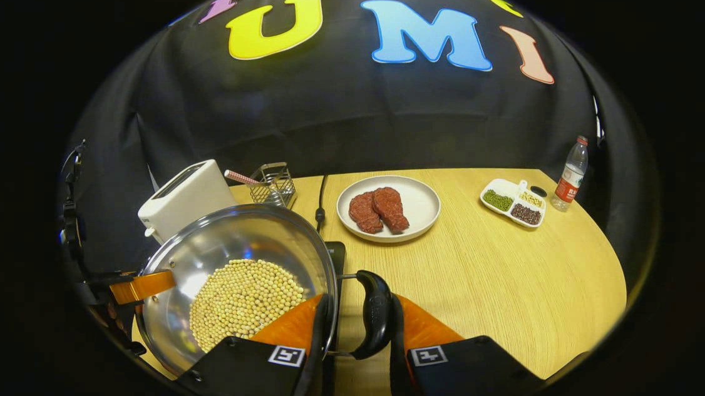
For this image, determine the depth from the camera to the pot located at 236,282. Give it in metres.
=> 0.195
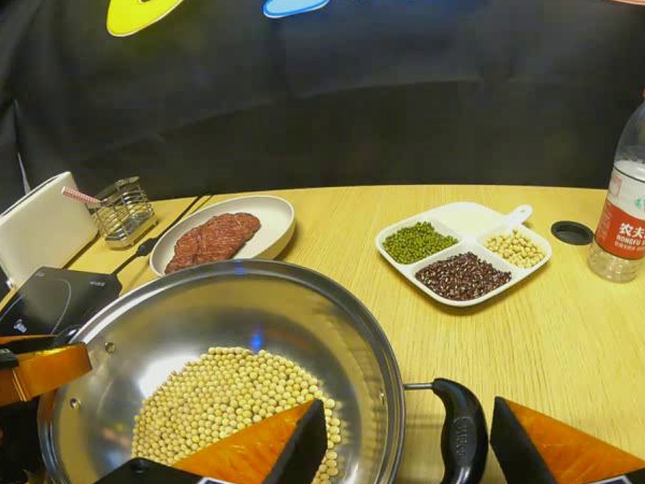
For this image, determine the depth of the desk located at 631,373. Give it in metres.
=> 0.164
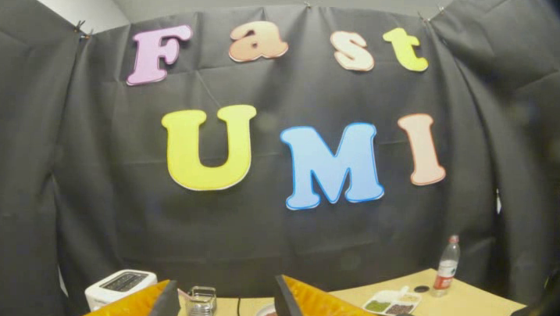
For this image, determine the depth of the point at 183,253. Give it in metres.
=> 0.798
